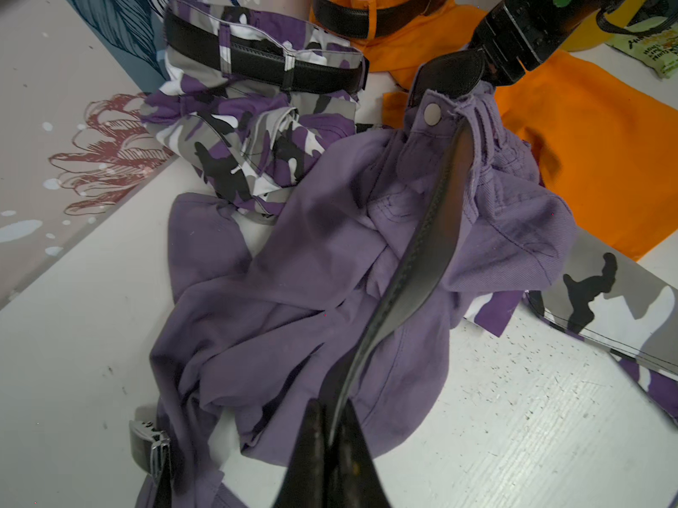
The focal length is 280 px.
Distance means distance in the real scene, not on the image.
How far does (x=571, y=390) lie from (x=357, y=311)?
22.8cm

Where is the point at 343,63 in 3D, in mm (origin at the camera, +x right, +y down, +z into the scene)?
(5, -250, 396)

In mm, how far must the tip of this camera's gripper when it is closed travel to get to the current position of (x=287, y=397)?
222

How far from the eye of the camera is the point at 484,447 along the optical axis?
0.968ft

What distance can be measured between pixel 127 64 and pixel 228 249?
299 millimetres

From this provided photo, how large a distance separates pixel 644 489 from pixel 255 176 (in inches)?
19.61

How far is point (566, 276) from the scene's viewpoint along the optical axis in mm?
331

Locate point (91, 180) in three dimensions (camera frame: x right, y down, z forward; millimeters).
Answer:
(-411, -114, 454)

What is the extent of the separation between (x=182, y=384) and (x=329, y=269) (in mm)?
205

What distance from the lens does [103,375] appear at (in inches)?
14.53

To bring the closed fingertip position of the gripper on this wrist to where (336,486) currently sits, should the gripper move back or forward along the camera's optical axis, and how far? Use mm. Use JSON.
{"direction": "back", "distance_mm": 26}

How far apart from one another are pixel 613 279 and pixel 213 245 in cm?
48.5

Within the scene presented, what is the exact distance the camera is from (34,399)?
36.9cm

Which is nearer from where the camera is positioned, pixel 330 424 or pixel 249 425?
pixel 330 424

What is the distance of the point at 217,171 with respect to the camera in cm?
36.5

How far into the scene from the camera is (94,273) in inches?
16.82

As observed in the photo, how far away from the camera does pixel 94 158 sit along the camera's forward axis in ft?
1.447

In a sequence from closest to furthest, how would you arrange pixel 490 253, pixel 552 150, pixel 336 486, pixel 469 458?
1. pixel 336 486
2. pixel 490 253
3. pixel 469 458
4. pixel 552 150

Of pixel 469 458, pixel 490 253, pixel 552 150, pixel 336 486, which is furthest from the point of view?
pixel 552 150

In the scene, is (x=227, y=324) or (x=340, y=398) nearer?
(x=340, y=398)

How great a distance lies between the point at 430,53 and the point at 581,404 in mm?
462

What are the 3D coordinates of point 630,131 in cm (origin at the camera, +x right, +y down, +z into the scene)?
(35.5, -14.0, 36.0)

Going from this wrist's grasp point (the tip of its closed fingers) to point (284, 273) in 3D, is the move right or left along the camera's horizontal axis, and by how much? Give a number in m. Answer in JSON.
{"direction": "left", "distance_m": 0.063}

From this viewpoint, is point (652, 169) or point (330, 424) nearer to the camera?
point (330, 424)

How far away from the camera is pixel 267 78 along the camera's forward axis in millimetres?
369

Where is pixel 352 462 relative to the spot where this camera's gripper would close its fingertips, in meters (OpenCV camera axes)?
(0.007, -0.003, -0.028)

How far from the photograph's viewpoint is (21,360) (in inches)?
15.44
